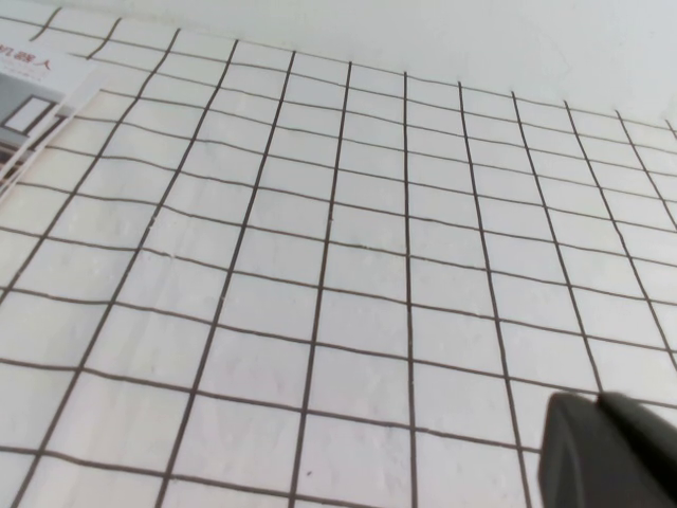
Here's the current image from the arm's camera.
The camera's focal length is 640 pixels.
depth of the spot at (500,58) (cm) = 53.4
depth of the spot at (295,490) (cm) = 25.0
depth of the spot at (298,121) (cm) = 45.5
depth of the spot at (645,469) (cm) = 9.0
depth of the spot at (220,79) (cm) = 47.3
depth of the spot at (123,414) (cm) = 26.1
